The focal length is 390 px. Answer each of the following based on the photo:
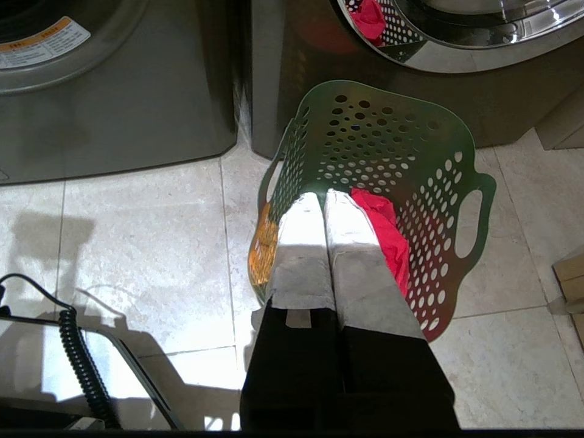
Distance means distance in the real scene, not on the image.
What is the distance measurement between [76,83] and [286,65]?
1.053 feet

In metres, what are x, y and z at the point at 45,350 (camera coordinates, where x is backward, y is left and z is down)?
(-0.505, 0.324, 0.173)

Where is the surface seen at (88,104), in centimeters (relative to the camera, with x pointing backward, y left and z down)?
(-63.1, 33.3, -18.6)

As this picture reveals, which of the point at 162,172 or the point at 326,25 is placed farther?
the point at 162,172

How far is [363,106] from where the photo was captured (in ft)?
2.06

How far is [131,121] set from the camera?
2.265ft

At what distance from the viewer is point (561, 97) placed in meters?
0.77

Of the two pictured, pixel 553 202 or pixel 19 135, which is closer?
pixel 19 135

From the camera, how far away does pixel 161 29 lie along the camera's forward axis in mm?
533

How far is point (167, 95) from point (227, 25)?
16.0 centimetres

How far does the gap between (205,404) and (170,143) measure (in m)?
0.50

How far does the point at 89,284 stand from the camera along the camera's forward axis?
74.6cm

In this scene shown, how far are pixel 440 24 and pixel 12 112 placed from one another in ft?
2.19

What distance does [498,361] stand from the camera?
0.76m

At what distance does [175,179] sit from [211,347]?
1.186 ft

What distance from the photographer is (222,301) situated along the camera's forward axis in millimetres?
761

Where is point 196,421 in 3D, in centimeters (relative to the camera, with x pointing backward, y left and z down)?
(-68.3, 17.0, 35.7)

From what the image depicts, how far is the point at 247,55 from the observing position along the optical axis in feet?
2.03

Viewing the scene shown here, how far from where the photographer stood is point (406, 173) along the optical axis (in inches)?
28.25

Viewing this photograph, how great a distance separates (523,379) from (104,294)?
2.708ft
